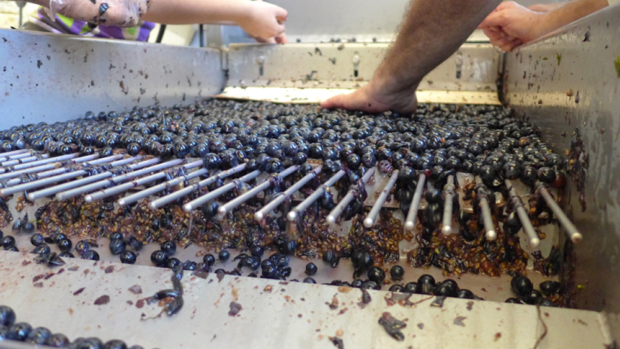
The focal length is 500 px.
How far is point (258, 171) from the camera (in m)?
0.585
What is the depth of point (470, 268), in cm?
57.4
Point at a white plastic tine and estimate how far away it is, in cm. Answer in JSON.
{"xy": [72, 182], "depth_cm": 51.8}
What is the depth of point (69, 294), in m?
0.451
